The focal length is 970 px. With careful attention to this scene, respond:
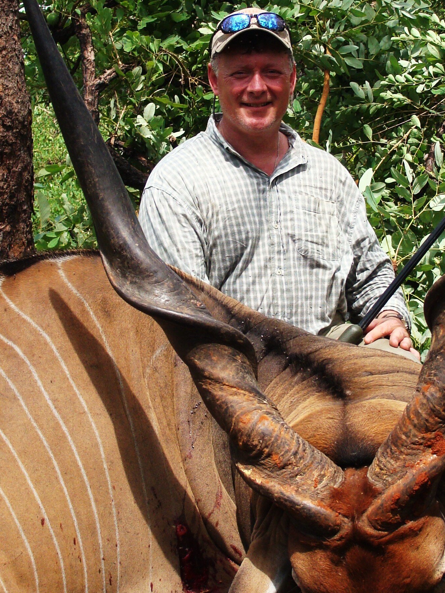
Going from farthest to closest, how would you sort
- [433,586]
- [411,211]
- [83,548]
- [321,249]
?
[411,211], [321,249], [83,548], [433,586]

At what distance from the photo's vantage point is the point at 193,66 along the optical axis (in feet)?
17.2

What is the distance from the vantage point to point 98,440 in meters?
2.64

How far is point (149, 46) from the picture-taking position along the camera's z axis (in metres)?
5.13

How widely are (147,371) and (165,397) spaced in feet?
0.29

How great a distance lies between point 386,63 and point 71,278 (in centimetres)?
300

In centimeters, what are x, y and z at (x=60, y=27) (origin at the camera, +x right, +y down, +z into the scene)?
(-86, -142, 517)

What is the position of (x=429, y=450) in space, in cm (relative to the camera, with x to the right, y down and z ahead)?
(43, 32, 201)

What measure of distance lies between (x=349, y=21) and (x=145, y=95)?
1.15 m

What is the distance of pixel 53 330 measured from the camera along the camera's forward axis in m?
2.73

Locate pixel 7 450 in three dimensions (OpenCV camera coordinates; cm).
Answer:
(-54, 39, 253)

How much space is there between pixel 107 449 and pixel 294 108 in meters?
2.98

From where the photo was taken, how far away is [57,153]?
11.5 meters

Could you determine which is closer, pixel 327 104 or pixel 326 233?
pixel 326 233

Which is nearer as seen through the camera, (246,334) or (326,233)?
(246,334)

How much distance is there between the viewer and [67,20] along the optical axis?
512 centimetres

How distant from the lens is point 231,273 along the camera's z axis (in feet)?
11.8

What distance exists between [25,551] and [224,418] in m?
0.66

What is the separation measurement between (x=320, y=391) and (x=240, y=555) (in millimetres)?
485

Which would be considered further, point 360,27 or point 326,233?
point 360,27

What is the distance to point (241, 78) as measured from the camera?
3.69 meters

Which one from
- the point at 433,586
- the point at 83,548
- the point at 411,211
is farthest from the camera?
the point at 411,211

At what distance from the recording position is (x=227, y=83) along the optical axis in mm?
3719
